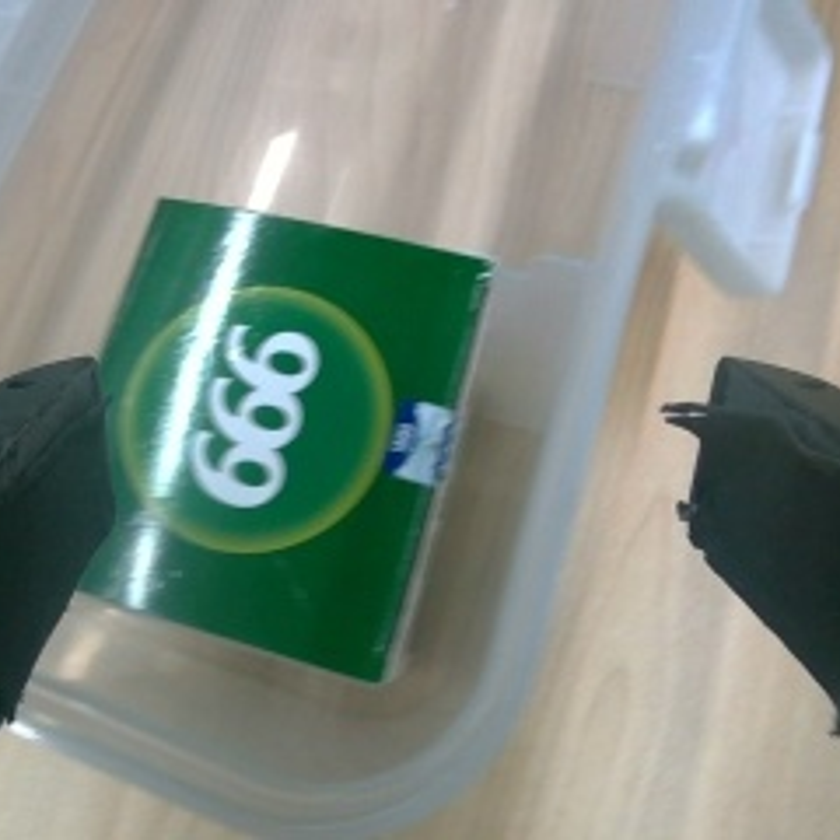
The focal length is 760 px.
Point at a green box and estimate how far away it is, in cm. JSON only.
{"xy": [292, 348], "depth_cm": 15.3}
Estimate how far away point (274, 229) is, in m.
0.160
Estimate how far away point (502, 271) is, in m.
0.236
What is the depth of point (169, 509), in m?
0.147
